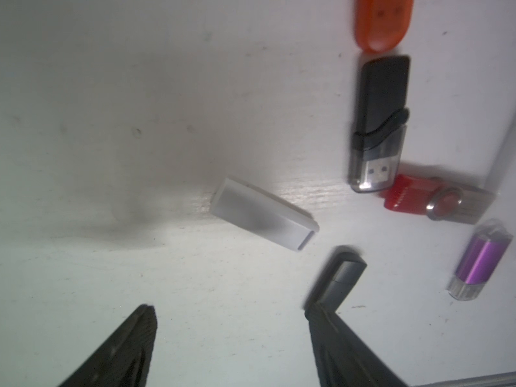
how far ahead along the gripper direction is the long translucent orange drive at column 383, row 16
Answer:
3.2 cm.
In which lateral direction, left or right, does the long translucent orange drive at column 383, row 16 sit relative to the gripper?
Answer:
Right.
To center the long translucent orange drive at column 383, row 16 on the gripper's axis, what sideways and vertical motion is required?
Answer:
5.2 cm right, 10.5 cm up.
